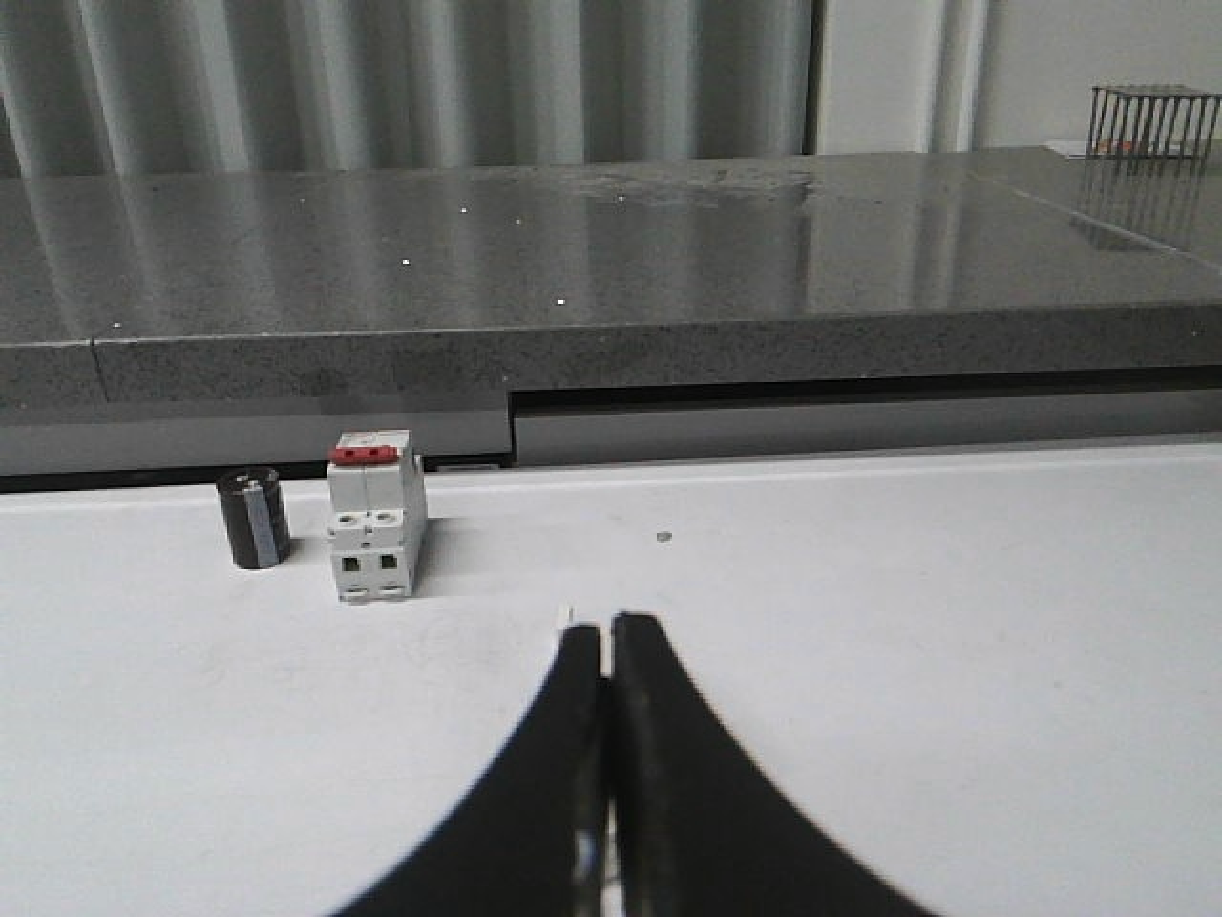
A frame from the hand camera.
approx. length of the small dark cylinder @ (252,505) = 5.2 centimetres
